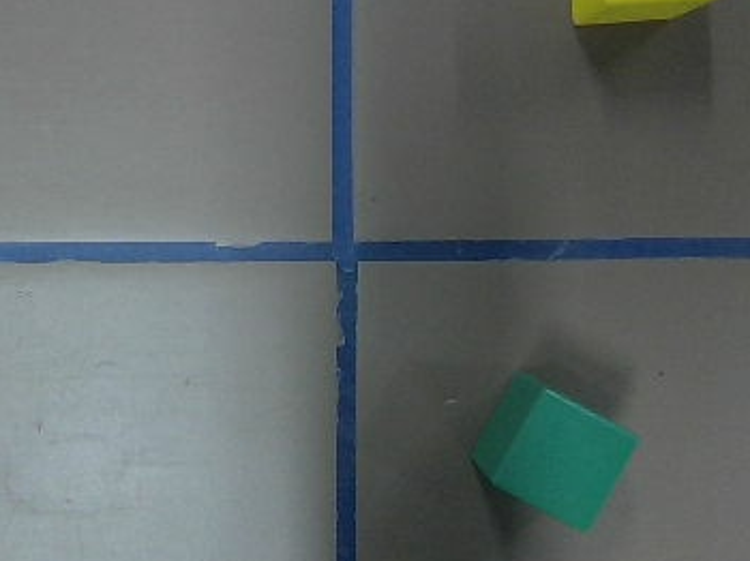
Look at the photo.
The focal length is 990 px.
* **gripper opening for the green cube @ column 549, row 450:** 62 mm.
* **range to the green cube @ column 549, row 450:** 435 mm.
